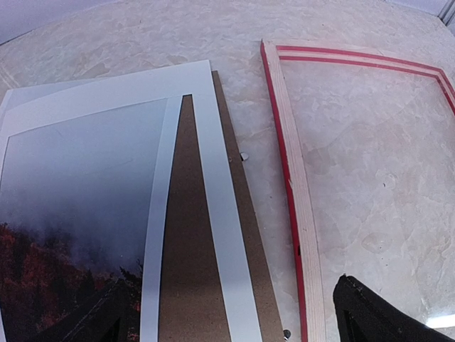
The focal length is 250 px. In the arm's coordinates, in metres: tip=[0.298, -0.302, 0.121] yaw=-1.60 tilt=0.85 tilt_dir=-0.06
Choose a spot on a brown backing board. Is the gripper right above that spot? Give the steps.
Brown backing board: at (192, 304)
Where the gripper would land: (226, 283)
Gap right in the picture ≈ -0.028 m
Gap up in the picture ≈ -0.019 m
Picture right, in the arm's axes = (cos(yaw), sin(yaw)) = (cos(-1.60), sin(-1.60)) = (-0.029, -1.000)
Picture up, in the arm's axes = (-sin(yaw), cos(yaw)) = (1.000, -0.029)
Move = gap right × picture right + gap up × picture up = -0.028 × (-0.029, -1.000) + (-0.019) × (1.000, -0.029) = (-0.018, 0.029) m
Goal = tip + move = (0.298, -0.302) + (-0.018, 0.029) = (0.280, -0.273) m
Length of the move = √((-0.018)² + 0.029²) = 0.034 m
Lined up (within 0.02 m)? 0.034 ≥ 0.02, so no
